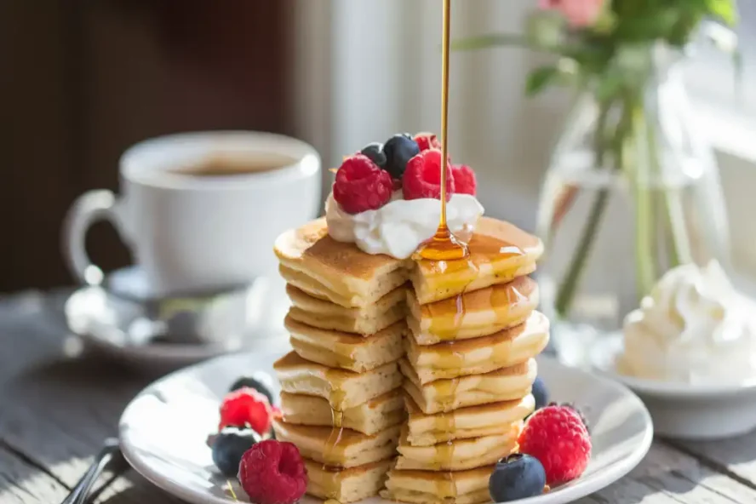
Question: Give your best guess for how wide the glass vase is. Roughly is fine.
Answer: 8 centimetres.

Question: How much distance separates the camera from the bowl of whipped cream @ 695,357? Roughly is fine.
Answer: 69 centimetres.

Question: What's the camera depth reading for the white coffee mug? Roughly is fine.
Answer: 78 centimetres.

